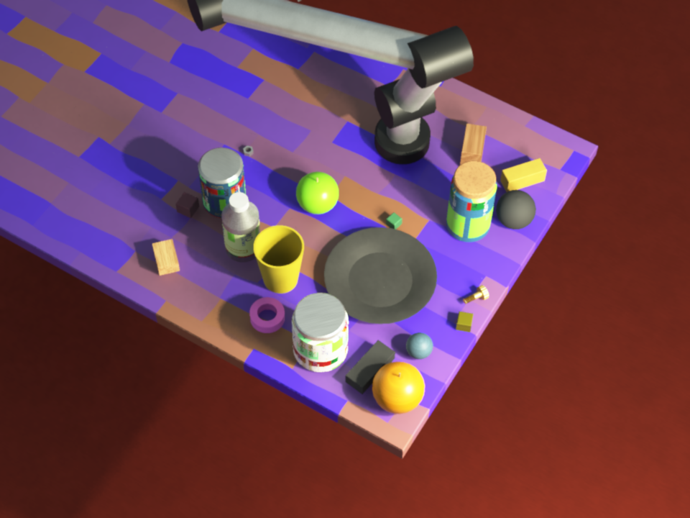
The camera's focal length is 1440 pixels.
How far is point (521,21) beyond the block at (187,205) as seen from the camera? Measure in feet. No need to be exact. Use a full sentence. Point (521,21) is farther from the camera than the block at (187,205) by 5 feet.
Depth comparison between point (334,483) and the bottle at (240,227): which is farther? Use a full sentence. Depth comparison of point (334,483) and the bottle at (240,227): the farther is point (334,483).
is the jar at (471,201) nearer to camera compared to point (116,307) Yes.
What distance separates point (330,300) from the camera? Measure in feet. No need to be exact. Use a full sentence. Along the camera's viewing axis, point (330,300) is 7 feet out.
